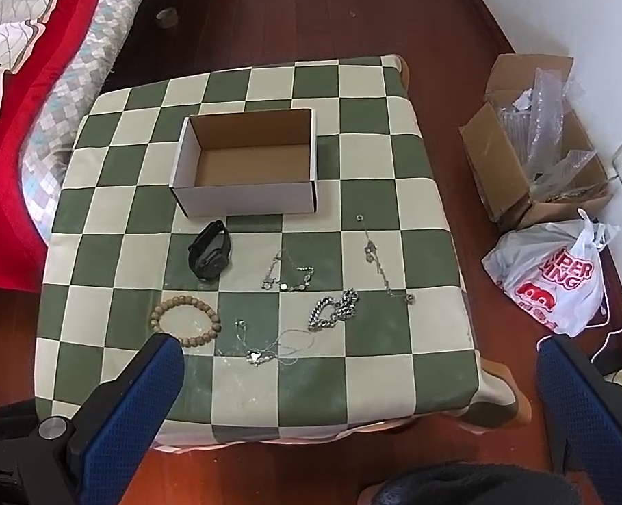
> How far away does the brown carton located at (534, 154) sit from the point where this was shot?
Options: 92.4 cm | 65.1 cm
92.4 cm
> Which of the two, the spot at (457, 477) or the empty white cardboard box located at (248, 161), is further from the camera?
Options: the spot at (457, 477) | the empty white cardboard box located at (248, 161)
the empty white cardboard box located at (248, 161)
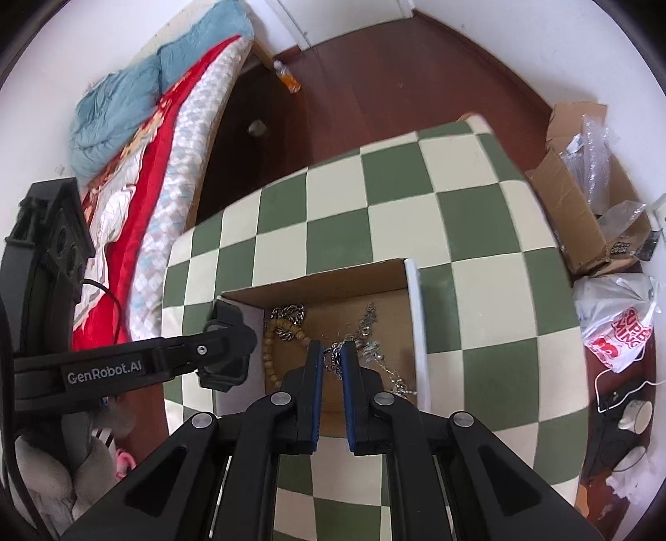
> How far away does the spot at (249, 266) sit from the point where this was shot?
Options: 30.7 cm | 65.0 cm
30.7 cm
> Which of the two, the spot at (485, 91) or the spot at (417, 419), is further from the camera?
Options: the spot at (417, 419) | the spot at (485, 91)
the spot at (485, 91)
